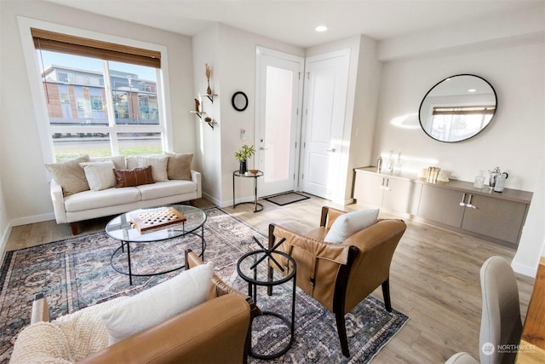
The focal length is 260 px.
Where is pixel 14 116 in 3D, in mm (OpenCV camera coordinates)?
(-3033, -770, 2996)

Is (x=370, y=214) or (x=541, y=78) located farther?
(x=541, y=78)

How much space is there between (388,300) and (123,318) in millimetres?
1790

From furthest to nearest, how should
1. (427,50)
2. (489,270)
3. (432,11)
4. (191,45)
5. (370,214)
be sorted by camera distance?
(191,45), (427,50), (432,11), (370,214), (489,270)

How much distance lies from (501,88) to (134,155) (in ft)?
16.4

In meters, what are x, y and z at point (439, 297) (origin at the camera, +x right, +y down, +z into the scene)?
(1.38, 0.96, 2.11)

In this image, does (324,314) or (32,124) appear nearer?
(324,314)

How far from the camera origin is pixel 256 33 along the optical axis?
12.4 feet

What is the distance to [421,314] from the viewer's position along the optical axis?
75.8 inches

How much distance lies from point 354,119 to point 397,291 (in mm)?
2641

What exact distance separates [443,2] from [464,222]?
2533mm

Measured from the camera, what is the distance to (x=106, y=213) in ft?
10.2

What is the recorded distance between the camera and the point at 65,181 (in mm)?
3010

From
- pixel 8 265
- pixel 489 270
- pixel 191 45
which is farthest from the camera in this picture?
pixel 191 45

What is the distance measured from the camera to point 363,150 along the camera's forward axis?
4.34m

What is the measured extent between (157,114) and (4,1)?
1906 millimetres

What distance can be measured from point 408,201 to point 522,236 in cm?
136

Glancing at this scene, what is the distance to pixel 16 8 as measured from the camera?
9.30 feet

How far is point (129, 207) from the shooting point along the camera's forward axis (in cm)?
326

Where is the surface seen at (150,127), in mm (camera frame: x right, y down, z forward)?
(-1919, -856, 4008)

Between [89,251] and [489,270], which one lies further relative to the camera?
[89,251]

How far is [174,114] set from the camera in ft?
13.7

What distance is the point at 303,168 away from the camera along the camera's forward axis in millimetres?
4922
